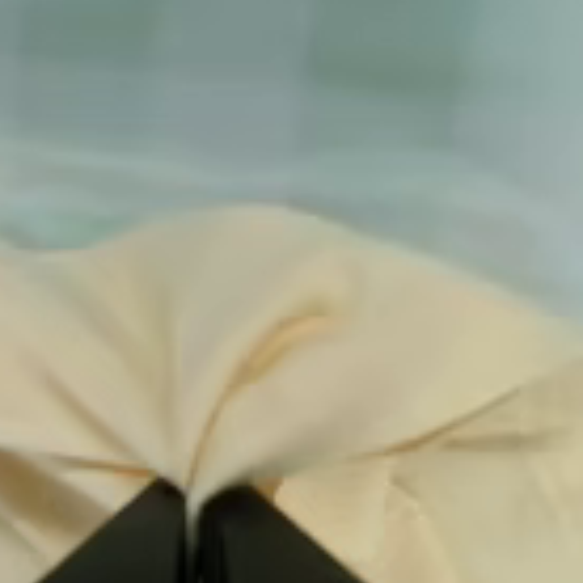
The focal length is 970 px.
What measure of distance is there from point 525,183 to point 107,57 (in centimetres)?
11.4

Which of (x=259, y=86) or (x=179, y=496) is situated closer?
(x=179, y=496)

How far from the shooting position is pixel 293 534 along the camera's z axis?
0.517 feet

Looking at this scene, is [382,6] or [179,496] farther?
[382,6]

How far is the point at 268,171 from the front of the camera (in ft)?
0.85

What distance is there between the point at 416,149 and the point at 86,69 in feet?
0.30

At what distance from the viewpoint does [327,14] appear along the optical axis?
24.8 cm

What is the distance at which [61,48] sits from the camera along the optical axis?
0.857ft

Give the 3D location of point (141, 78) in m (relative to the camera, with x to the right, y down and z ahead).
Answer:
(-0.040, -0.058, 0.259)

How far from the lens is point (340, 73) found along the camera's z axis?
25.0cm

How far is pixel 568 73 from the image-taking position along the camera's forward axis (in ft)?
0.79

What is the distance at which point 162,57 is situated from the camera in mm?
257

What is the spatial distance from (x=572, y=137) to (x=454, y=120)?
2.8 cm

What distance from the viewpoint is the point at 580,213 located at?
24.5 cm

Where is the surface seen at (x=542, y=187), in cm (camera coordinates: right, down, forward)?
(6.2, -2.6, 24.8)

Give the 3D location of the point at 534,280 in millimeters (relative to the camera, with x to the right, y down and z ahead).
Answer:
(61, -3, 254)

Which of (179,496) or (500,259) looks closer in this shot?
(179,496)

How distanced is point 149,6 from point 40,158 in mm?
53

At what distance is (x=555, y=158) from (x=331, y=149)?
5.5 cm

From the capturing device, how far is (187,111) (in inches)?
10.18
